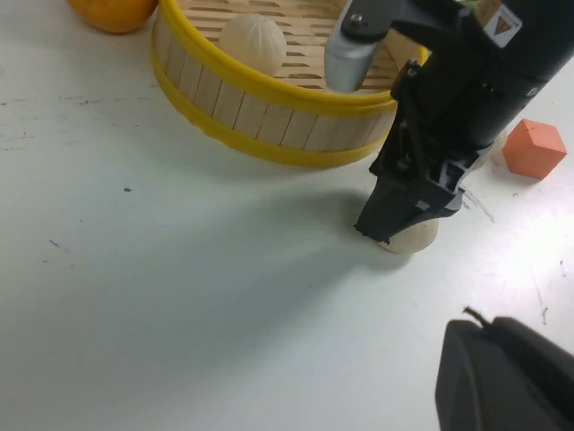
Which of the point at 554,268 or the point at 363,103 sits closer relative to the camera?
the point at 363,103

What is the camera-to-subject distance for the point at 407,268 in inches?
16.33

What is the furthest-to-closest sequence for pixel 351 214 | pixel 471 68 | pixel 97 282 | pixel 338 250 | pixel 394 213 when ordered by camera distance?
pixel 351 214 → pixel 338 250 → pixel 394 213 → pixel 97 282 → pixel 471 68

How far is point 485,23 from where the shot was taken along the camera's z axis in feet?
0.936

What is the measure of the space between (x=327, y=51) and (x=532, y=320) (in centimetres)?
25.8

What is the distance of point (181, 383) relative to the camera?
0.308 m

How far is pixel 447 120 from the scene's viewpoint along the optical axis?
0.317 metres

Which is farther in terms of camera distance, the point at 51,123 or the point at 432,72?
the point at 51,123

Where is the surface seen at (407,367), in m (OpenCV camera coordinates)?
(0.076, 0.096, 0.362)

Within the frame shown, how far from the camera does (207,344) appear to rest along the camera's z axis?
32.7 centimetres

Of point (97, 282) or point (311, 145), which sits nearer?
point (97, 282)

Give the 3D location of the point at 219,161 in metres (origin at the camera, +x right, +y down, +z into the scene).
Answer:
(-0.050, -0.040, 0.421)

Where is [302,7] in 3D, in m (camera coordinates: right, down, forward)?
(0.014, -0.197, 0.539)

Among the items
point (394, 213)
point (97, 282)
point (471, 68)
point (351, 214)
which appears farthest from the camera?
point (351, 214)

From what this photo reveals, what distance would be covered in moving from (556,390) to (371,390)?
0.263 meters

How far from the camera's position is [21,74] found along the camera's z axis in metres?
0.413

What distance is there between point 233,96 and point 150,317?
16.9cm

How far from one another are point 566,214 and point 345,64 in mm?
318

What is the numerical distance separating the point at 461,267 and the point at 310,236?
120 millimetres

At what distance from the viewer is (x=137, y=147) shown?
1.328 ft

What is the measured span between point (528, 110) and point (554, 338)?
0.279 metres

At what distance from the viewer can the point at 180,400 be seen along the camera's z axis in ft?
0.992

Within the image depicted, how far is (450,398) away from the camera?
10.9cm
